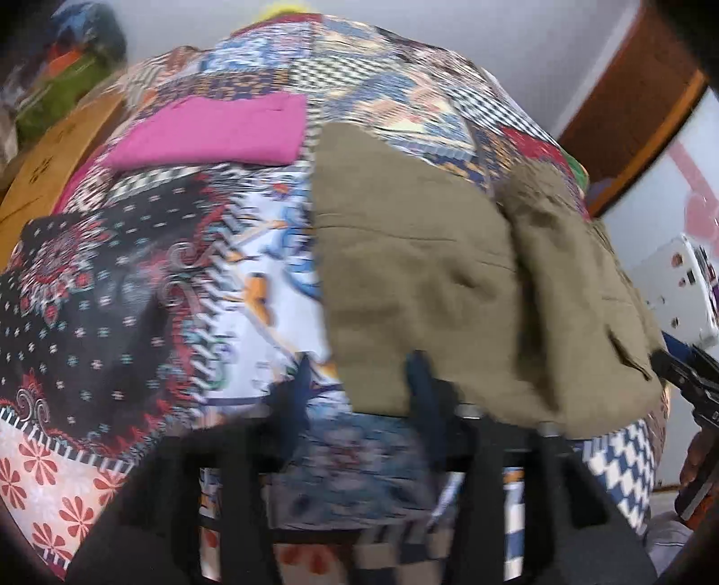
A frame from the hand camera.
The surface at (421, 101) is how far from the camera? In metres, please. 0.265
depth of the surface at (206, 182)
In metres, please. 0.193
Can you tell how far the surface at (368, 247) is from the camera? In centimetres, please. 12.9
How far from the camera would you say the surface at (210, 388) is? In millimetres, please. 126
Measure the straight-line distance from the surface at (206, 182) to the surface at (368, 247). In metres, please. 0.164
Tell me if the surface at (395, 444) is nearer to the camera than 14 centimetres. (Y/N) Y.
